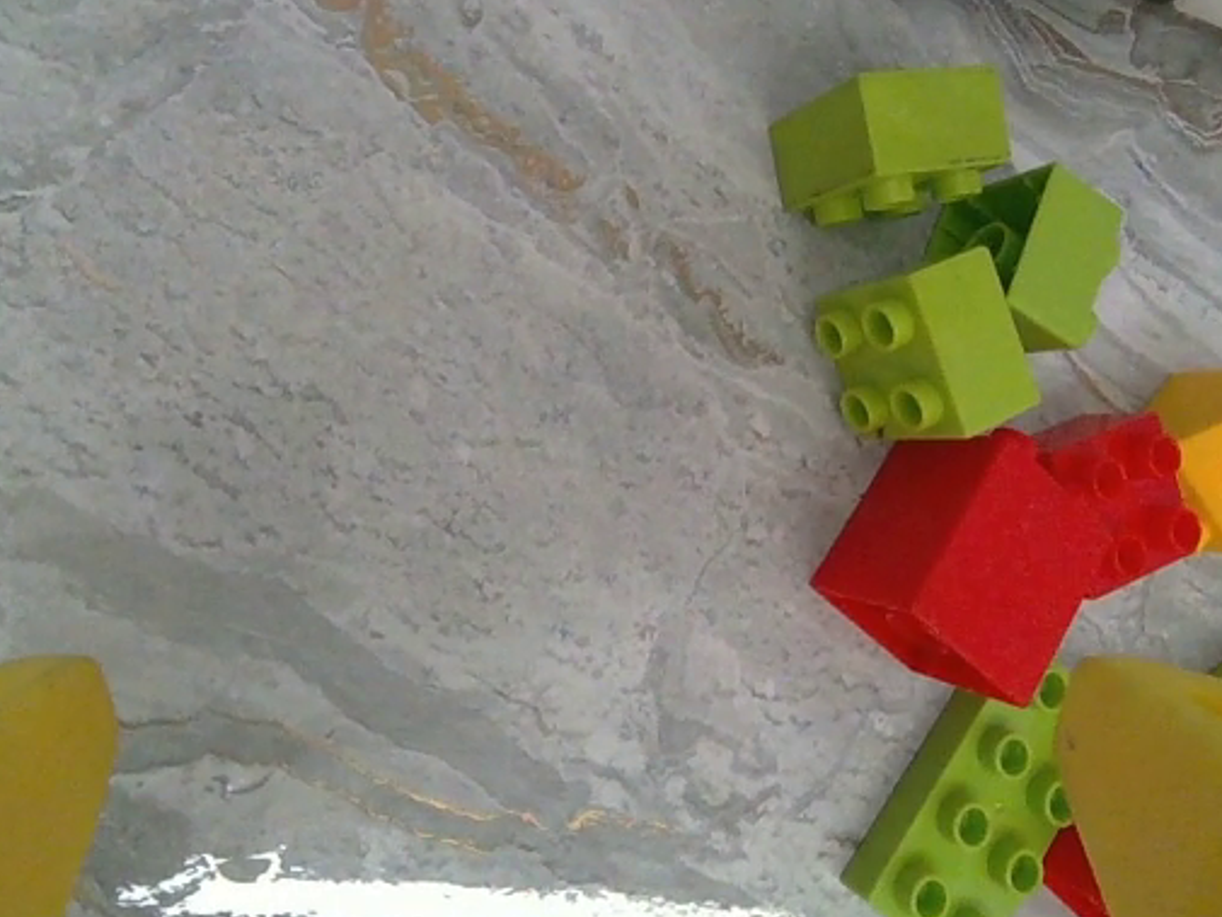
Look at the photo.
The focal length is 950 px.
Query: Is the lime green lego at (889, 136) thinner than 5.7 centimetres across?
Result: Yes.
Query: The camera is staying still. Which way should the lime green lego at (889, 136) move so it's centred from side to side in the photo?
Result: Left.
